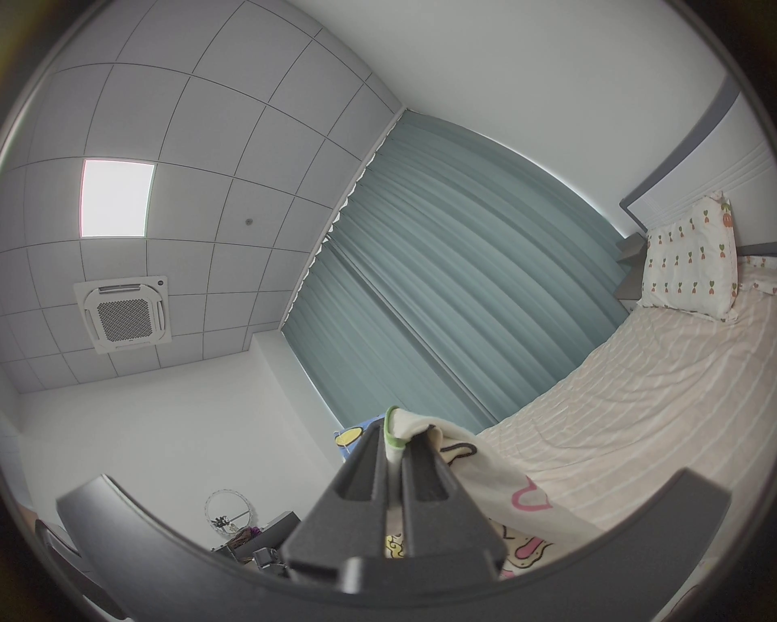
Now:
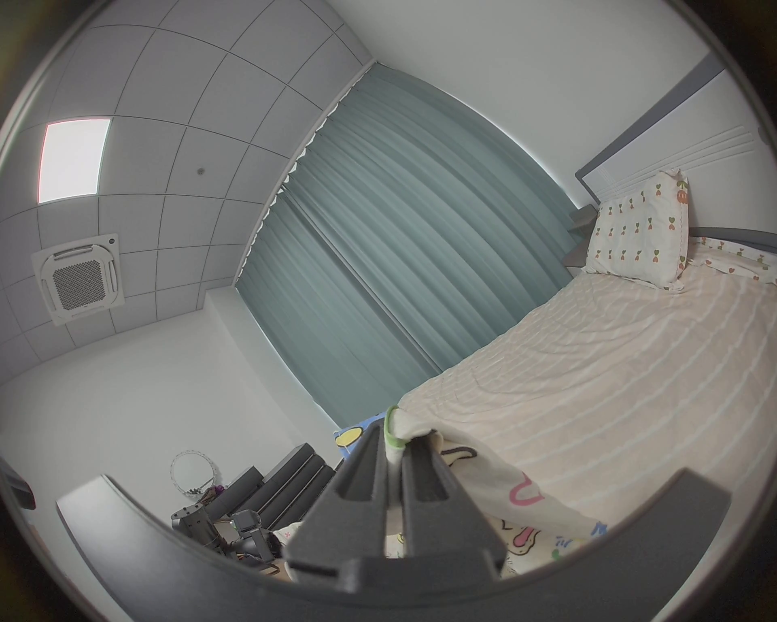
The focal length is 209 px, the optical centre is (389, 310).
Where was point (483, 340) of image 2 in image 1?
[541, 386]
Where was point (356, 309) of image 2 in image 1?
[405, 356]
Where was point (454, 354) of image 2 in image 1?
[509, 402]
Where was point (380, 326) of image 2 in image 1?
[430, 374]
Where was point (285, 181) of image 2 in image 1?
[329, 230]
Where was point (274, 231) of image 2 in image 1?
[320, 278]
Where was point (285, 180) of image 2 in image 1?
[330, 229]
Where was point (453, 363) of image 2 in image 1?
[510, 413]
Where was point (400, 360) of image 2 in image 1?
[451, 409]
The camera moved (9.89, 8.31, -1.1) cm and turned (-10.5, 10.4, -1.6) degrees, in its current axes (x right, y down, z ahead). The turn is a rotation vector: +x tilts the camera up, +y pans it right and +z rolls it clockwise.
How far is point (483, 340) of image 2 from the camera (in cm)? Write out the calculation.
Same point in image 1: (541, 386)
Lens distortion: too large to triangulate
Depth ≈ 160.2 cm
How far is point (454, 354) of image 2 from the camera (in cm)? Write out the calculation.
Same point in image 1: (509, 402)
Lens distortion: too large to triangulate
Depth ≈ 171.9 cm
